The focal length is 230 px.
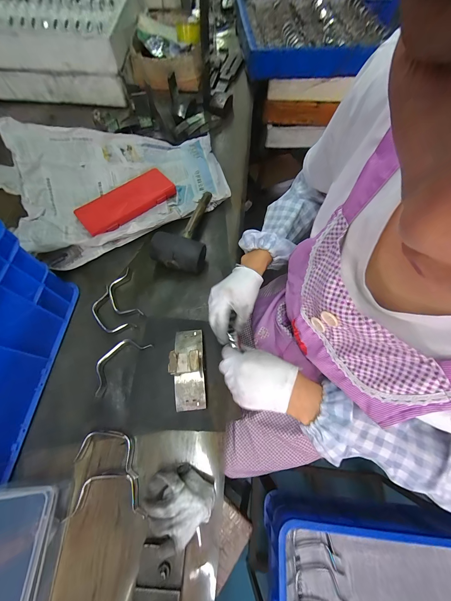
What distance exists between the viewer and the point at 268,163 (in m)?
1.461

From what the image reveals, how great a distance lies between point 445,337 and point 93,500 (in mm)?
528

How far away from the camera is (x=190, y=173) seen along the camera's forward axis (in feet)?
2.262

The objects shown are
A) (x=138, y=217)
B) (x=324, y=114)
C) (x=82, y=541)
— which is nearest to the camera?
(x=82, y=541)

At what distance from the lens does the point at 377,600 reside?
486 mm

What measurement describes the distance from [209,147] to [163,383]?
658mm

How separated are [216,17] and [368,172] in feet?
5.783

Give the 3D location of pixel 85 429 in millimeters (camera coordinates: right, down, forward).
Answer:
(-250, 232, 415)

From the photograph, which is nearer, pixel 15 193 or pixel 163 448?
pixel 163 448

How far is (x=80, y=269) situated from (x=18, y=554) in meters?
0.511

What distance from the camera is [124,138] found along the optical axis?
2.052 feet

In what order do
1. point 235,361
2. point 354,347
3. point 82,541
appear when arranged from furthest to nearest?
point 82,541, point 235,361, point 354,347

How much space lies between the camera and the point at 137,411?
0.429 meters

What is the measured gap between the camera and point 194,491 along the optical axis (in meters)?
0.347

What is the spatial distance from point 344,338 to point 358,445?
0.456ft

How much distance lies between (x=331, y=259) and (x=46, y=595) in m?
0.590

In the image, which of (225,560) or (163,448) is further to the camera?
(225,560)

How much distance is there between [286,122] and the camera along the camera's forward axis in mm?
1093

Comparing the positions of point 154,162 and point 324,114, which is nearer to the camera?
point 154,162

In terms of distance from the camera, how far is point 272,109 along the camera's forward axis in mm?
1060

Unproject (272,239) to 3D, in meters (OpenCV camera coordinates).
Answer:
(0.080, -0.103, 0.390)

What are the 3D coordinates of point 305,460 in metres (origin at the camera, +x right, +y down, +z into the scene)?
(0.160, 0.319, 0.461)

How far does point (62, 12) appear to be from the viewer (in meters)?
0.733
